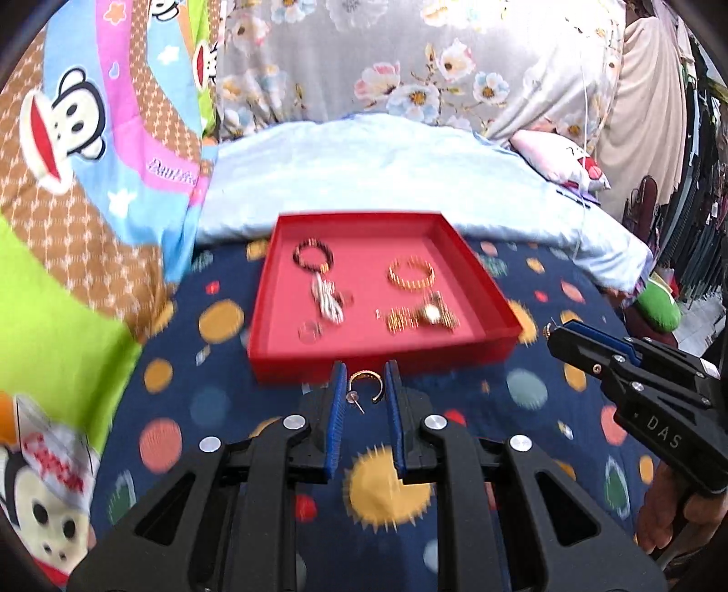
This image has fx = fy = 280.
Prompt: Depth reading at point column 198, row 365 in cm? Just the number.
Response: 23.4

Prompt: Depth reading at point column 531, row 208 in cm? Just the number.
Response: 52.6

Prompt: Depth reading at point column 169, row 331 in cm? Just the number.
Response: 26.2

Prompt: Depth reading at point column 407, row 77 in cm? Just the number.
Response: 82.8

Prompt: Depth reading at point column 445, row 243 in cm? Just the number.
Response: 38.5

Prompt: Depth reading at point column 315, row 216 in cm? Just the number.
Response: 37.5

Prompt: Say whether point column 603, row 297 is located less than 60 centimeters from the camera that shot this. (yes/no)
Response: yes

